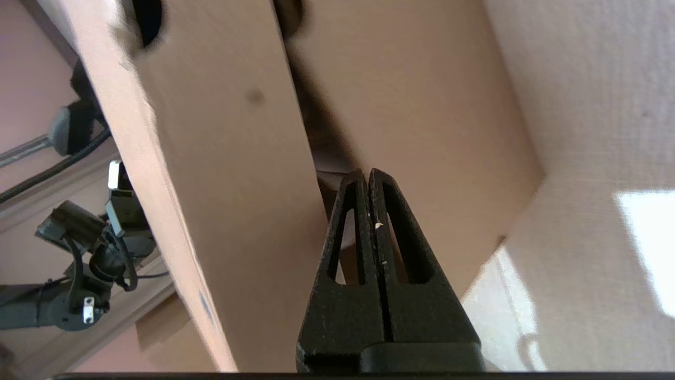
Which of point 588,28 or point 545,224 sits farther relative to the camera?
point 545,224

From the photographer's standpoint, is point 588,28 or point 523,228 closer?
point 588,28

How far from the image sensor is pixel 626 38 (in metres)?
0.151

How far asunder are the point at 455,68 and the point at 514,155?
0.066 metres

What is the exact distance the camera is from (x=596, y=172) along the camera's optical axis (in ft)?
0.626

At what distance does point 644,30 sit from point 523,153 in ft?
0.252

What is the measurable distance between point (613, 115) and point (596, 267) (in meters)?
0.108

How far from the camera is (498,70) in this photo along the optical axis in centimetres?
19.2

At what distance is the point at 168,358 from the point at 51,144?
32.26 inches

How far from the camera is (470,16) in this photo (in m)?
0.180

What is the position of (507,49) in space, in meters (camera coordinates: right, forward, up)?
(0.095, 0.190, 0.080)

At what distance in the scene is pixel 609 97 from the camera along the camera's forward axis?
0.167 meters

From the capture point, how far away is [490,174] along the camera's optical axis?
186mm

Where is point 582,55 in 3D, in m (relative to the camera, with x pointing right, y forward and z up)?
(0.121, 0.166, 0.068)

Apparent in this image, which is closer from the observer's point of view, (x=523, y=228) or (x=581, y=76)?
(x=581, y=76)

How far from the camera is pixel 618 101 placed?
0.165m

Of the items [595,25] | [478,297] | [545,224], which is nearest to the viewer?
[595,25]

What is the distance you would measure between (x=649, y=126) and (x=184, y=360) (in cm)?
119.4

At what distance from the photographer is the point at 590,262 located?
224mm

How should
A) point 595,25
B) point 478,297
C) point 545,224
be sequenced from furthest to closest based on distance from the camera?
1. point 478,297
2. point 545,224
3. point 595,25

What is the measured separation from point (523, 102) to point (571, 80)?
0.027 meters

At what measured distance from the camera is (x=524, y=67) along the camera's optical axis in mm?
189

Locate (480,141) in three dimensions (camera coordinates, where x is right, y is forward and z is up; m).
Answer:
(0.076, 0.182, 0.027)
